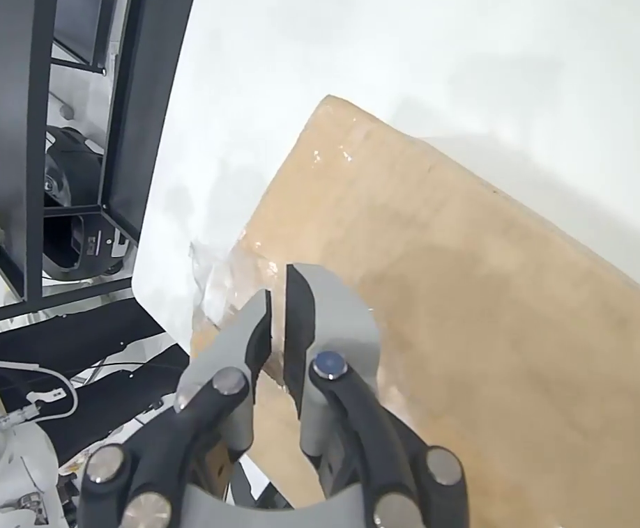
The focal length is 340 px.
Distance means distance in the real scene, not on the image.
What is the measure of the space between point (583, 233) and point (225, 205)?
0.368 meters

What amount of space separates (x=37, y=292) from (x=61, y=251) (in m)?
0.996

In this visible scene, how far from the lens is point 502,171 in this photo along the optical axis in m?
0.283

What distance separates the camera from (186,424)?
70 mm

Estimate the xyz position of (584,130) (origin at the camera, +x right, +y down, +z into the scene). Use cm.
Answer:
(18.7, -9.4, 25.4)

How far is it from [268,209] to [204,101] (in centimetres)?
31.8

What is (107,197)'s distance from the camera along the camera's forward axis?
937 mm

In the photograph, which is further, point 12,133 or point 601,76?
point 12,133

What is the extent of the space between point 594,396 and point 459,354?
50 mm

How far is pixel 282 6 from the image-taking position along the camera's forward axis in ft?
1.135

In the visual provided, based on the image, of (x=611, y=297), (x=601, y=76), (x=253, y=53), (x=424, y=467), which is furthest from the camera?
(x=253, y=53)

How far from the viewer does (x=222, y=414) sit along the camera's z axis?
0.073 meters

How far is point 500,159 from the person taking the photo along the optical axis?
0.282m

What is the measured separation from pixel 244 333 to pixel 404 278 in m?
0.088

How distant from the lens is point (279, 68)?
0.363 meters

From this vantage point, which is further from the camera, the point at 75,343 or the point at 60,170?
the point at 60,170

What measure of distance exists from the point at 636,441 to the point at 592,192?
0.191 metres

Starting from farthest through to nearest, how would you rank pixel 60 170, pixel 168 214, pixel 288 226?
pixel 60 170
pixel 168 214
pixel 288 226

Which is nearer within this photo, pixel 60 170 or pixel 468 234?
pixel 468 234

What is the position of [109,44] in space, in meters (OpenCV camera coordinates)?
(-0.908, -0.944, 1.361)

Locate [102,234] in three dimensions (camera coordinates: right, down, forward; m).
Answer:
(-0.935, -0.109, 1.339)

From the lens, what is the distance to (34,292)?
0.557 m

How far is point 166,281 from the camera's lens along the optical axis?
517mm
